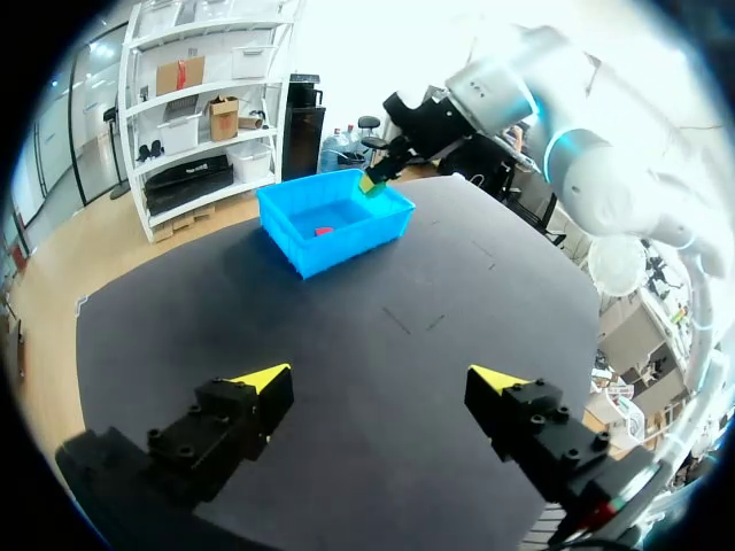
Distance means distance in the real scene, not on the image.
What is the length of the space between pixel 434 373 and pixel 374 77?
2765 mm

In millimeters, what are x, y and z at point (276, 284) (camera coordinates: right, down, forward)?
(-144, 5, 319)

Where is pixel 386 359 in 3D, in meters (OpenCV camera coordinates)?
(0.010, 0.095, 0.280)

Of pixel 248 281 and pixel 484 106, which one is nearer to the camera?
pixel 484 106

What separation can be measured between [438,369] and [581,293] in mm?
568

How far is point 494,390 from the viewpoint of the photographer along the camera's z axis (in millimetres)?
79

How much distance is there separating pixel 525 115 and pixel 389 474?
1.363ft

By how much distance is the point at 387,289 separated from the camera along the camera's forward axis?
0.358 meters

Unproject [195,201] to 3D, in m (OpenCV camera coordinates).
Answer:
(-1.270, -0.553, 1.262)

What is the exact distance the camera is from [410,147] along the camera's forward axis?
273 millimetres

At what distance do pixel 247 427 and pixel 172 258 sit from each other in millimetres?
393

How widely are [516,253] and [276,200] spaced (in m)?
0.555

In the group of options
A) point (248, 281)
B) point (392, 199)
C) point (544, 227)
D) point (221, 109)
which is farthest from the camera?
point (544, 227)

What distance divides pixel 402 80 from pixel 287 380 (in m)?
3.090

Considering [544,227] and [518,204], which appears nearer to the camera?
[544,227]

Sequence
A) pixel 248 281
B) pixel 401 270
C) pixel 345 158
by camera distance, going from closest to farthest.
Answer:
pixel 248 281
pixel 401 270
pixel 345 158

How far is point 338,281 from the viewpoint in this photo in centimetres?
34.8

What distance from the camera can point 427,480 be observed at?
187 mm

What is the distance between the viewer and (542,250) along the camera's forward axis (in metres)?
0.609

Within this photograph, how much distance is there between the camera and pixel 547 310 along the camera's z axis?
418 mm

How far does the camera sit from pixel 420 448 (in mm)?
213

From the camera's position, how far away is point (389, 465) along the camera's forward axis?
19.5 centimetres

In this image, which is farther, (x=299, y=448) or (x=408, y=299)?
(x=408, y=299)
